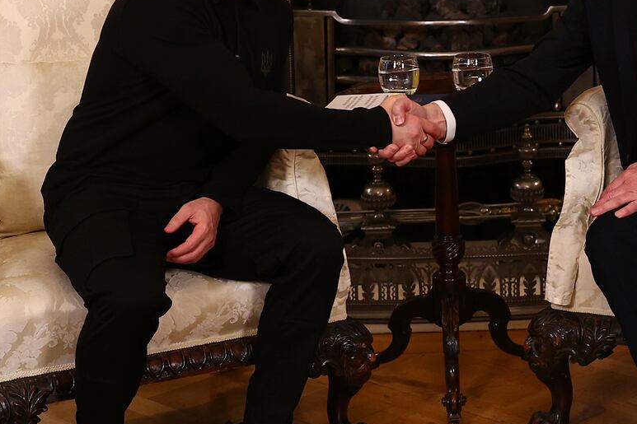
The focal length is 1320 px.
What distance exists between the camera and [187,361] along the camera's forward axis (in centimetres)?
247

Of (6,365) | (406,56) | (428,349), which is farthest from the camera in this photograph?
(428,349)

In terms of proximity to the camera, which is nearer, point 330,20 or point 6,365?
point 6,365

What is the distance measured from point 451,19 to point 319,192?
1.39 m

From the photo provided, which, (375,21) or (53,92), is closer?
(53,92)

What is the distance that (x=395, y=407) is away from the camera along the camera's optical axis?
2.95 m

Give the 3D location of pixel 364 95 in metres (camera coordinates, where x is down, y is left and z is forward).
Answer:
(-0.24, -0.10, 2.78)

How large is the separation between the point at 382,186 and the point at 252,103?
970 mm

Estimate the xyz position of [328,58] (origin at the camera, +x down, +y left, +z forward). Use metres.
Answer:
(-0.45, -0.03, 3.87)

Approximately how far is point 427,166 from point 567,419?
139 cm

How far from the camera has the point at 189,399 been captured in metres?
3.06

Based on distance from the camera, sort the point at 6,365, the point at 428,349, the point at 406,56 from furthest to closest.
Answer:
1. the point at 428,349
2. the point at 406,56
3. the point at 6,365

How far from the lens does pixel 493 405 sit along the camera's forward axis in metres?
2.92

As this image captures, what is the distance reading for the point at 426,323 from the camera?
3.51 m

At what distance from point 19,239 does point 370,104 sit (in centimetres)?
74

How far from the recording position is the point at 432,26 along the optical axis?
12.8 feet

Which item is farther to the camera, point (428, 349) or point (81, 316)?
point (428, 349)

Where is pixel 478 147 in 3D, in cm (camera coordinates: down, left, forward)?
(-18, -44, 365)

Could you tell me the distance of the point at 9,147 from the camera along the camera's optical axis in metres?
2.71

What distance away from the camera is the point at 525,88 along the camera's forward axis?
2705mm

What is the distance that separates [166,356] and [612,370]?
116 cm

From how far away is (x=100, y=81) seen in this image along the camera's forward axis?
8.31 ft

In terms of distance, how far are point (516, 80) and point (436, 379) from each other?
79cm
